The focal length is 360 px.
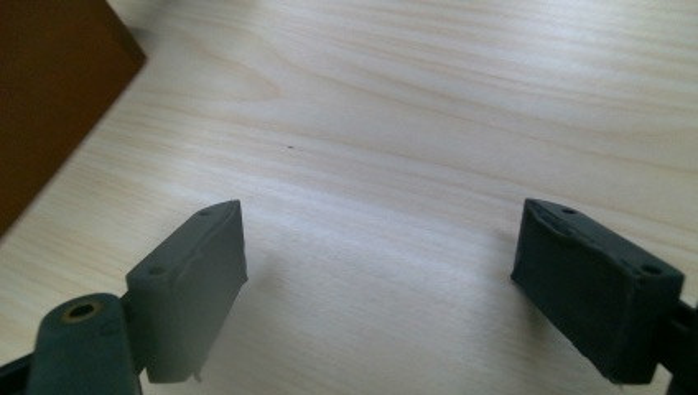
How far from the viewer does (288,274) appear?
10.9cm

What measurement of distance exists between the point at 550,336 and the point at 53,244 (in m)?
0.16

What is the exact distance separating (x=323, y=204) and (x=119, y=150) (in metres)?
0.08

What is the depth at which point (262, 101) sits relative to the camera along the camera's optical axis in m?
0.14

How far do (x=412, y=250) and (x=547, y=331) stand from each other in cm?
4.2

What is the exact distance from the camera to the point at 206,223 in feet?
0.26

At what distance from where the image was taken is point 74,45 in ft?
0.41

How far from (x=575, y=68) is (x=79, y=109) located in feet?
0.61

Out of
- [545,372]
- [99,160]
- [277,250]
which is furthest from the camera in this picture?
[99,160]

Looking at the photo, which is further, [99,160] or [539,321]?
[99,160]

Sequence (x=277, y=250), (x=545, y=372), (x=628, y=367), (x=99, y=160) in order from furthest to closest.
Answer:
(x=99, y=160) > (x=277, y=250) > (x=545, y=372) > (x=628, y=367)

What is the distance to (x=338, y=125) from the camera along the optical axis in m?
0.13

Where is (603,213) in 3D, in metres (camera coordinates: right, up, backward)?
(0.078, -0.005, -0.108)

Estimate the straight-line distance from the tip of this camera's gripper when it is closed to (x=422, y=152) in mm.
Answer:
30

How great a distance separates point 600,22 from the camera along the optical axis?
0.14 m

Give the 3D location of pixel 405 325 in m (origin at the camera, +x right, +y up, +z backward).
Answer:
(0.016, -0.036, -0.100)

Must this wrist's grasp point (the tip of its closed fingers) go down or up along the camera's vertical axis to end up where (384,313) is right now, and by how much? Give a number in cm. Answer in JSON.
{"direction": "down", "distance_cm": 2.7}

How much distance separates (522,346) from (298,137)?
96mm

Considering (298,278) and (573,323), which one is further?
(298,278)

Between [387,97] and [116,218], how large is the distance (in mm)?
106

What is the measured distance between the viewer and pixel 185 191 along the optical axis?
12.6cm

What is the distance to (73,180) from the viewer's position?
0.13m

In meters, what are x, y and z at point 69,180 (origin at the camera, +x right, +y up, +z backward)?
(-0.104, 0.006, -0.132)

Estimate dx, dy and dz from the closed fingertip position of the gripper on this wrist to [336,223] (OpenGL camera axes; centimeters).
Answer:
(-1.3, -0.2, -0.3)

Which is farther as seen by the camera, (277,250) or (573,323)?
(277,250)

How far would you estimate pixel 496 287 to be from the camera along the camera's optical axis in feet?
0.33

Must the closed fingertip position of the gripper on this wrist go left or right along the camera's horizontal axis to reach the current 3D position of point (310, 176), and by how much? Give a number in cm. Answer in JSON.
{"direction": "left", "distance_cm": 2.2}
